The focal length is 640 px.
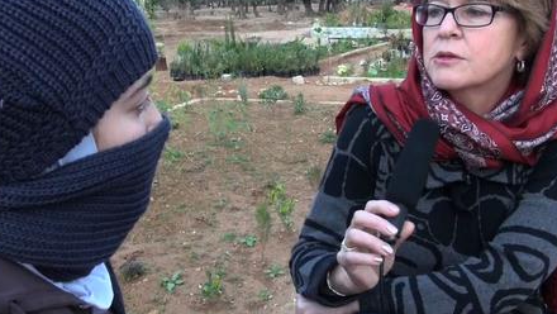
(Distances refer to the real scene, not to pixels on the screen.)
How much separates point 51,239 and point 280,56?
1221cm

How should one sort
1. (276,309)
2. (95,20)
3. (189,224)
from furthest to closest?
1. (189,224)
2. (276,309)
3. (95,20)

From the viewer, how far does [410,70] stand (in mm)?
1924

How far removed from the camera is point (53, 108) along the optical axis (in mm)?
927

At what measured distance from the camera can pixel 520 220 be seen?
1683 millimetres

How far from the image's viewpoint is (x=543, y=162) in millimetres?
1740

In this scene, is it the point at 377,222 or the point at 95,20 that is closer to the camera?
the point at 95,20

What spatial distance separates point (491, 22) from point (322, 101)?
698cm

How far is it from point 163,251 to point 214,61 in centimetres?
936

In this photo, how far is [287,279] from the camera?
3.53m

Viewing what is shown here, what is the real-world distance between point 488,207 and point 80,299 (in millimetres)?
1149

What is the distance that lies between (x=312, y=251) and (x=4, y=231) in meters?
1.08

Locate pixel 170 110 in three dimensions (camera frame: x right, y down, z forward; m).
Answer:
(-1.29, -0.55, 7.53)

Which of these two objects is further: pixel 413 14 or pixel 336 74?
pixel 336 74

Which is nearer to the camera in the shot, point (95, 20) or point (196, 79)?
point (95, 20)

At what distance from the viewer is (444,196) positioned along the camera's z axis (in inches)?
71.3

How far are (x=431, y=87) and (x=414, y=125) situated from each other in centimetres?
25

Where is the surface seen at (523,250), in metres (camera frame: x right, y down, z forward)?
(0.62, 0.24, 1.66)

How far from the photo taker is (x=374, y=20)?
69.1 feet

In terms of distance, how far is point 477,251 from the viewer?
178 centimetres

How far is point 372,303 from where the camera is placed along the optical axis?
1683mm

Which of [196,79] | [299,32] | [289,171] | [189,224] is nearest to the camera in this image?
[189,224]

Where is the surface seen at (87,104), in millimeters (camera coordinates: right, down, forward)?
(-295, -81, 971)
